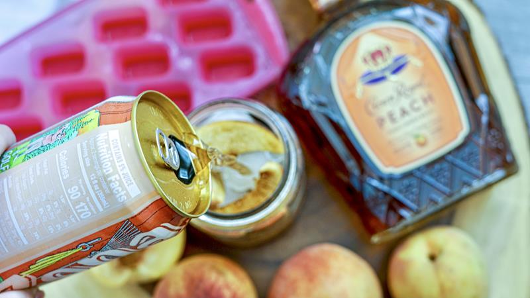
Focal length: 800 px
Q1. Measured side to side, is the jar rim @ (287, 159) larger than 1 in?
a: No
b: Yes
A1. b: Yes

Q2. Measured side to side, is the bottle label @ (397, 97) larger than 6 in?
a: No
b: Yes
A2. a: No

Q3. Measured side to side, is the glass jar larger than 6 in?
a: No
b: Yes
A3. a: No

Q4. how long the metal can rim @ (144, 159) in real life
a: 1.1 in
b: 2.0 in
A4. b: 2.0 in

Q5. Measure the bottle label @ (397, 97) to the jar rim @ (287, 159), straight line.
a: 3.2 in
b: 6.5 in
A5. a: 3.2 in

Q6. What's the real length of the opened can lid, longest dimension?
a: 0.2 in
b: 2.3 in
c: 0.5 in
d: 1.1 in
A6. b: 2.3 in

